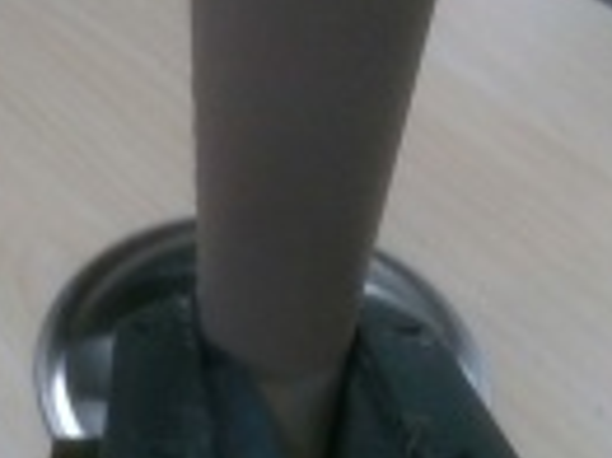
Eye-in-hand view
**Question:** Need depth of pixel column 390, row 380 from the camera. Measure in cm. Round it. Reply in plain English.
**Answer:** In camera coordinates, pixel column 390, row 380 has a depth of 9 cm.

**Question:** Need depth of pixel column 254, row 268 from the camera. Measure in cm. Round it. Reply in plain English.
**Answer:** In camera coordinates, pixel column 254, row 268 has a depth of 8 cm.

**Question:** Need depth of pixel column 576, row 11 from the camera. Measure in cm. Round it. Reply in plain English.
**Answer:** In camera coordinates, pixel column 576, row 11 has a depth of 55 cm.

**Question:** Need depth of pixel column 315, row 306 from the camera. Measure in cm. Round it. Reply in plain English.
**Answer:** In camera coordinates, pixel column 315, row 306 has a depth of 9 cm.

**Question:** Need depth of pixel column 128, row 105 from the camera. Measure in cm. Round it. Reply in plain English.
**Answer:** In camera coordinates, pixel column 128, row 105 has a depth of 43 cm.

**Question:** Need depth of pixel column 170, row 128 from the camera. Measure in cm. Round it. Reply in plain English.
**Answer:** In camera coordinates, pixel column 170, row 128 has a depth of 42 cm.

